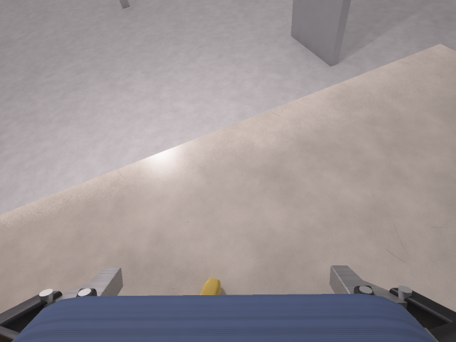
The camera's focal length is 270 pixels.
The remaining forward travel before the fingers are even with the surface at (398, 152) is 18.0 centimetres.
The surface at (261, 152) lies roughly 21.1 centimetres from the fingertips.
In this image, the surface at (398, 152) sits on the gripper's right.
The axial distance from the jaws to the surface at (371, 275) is 8.8 centimetres.
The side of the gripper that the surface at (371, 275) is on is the right.
